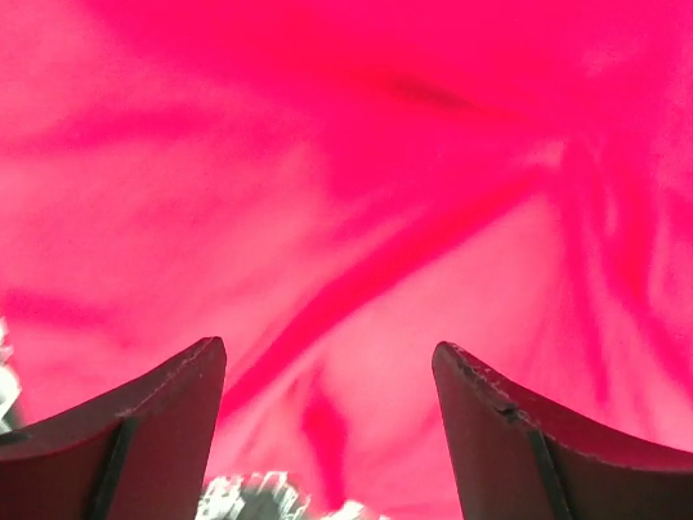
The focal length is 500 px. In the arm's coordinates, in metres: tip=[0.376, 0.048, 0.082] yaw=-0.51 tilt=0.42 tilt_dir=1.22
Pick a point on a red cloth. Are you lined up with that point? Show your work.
Red cloth: pixel (340, 175)
Spot straight below the gripper: (343, 261)
Offset right in the image ≈ -0.002 m
Offset up in the image ≈ 0.036 m
Image right, in the arm's axes = (cos(yaw), sin(yaw)) = (cos(-0.51), sin(-0.51)) = (0.873, -0.488)
Image up, in the arm's axes = (-sin(yaw), cos(yaw)) = (0.488, 0.873)
Move = offset right × image right + offset up × image up = -0.002 × (0.873, -0.488) + 0.036 × (0.488, 0.873) = (0.016, 0.032) m
Goal = tip + move = (0.376, 0.048) + (0.016, 0.032) = (0.392, 0.080) m
Distance to move = √(0.016² + 0.032²) = 0.036 m
Lined up (within 0.02 m)? 0.036 ≥ 0.02, so no
